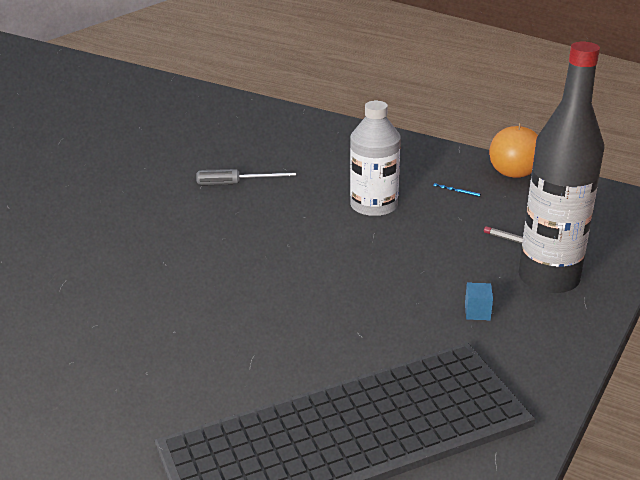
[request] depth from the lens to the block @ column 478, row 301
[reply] roughly 1.02 metres
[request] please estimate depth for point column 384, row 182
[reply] roughly 1.21 metres
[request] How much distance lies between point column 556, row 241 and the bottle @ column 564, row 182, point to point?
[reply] roughly 0.08 metres
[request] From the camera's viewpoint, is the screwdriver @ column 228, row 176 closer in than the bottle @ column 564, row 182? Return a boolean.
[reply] false
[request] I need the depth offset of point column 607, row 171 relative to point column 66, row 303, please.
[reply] roughly 1.68 metres
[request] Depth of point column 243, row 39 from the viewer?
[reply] roughly 3.75 metres
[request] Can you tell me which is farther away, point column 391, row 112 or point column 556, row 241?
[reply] point column 391, row 112
